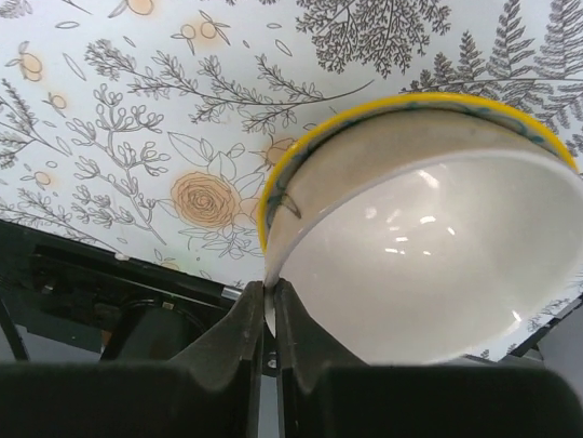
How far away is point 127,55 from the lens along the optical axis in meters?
0.193

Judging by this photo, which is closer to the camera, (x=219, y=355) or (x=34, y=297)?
(x=219, y=355)

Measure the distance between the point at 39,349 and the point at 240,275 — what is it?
9.01 inches

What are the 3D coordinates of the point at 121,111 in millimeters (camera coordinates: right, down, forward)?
(-86, -54, 211)

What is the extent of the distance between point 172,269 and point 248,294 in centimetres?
17.4

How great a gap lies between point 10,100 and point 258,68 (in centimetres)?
13.1

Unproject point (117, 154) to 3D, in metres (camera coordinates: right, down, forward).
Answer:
(-0.095, -0.035, 0.227)

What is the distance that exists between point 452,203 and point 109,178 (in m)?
0.181

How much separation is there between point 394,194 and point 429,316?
55mm

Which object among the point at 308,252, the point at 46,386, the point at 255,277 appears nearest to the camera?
the point at 46,386

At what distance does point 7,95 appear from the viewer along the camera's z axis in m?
0.211

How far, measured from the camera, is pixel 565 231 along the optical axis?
153 millimetres

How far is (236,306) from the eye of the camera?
0.374ft

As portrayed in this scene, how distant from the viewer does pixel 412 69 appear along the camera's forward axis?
0.186 m

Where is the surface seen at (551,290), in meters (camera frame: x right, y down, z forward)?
(0.099, 0.027, 0.163)

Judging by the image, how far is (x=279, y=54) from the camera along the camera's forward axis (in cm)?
18.7

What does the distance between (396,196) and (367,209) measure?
1.3 centimetres

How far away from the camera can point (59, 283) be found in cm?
29.8

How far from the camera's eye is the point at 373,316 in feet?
0.603

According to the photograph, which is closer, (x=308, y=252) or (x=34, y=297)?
(x=308, y=252)

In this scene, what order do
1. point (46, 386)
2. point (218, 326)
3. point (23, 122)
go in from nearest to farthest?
point (46, 386)
point (218, 326)
point (23, 122)

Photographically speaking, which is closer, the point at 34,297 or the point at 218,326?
the point at 218,326

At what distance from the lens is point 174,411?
3.3cm
